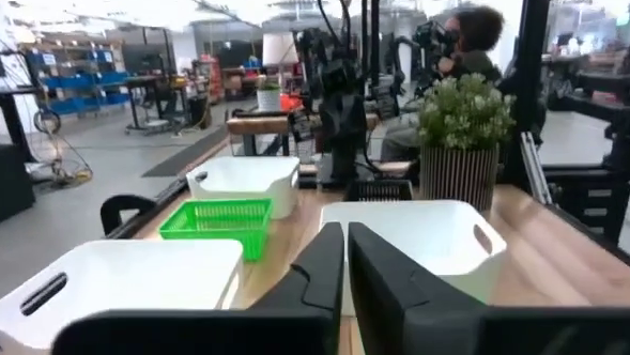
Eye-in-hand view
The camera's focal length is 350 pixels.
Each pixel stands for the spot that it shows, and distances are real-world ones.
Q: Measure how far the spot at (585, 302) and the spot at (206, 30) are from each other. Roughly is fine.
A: Approx. 5.02m.
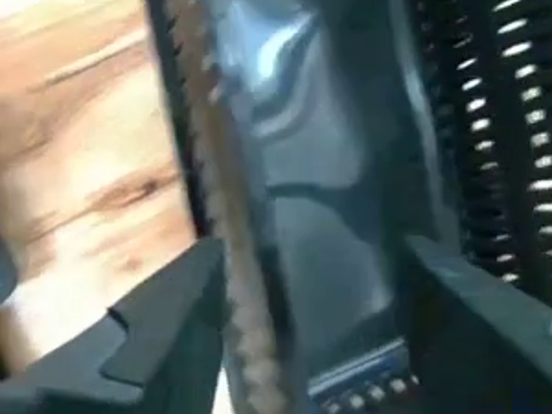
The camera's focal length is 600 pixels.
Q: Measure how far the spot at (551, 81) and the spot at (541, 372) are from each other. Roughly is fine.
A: Approx. 0.13m.
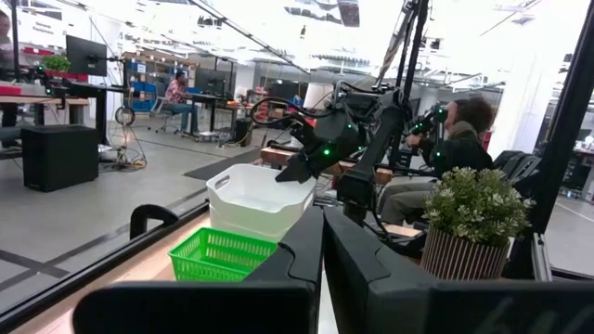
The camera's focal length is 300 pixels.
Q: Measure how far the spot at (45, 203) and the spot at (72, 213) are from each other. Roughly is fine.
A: Approx. 0.33m.
